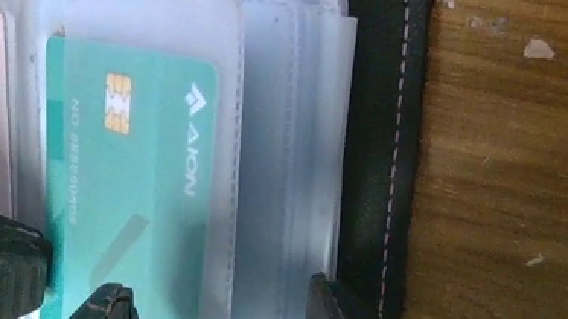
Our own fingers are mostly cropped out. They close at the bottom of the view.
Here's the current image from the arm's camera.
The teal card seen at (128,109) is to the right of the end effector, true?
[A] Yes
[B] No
[B] No
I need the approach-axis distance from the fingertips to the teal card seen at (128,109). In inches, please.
1.1 inches.
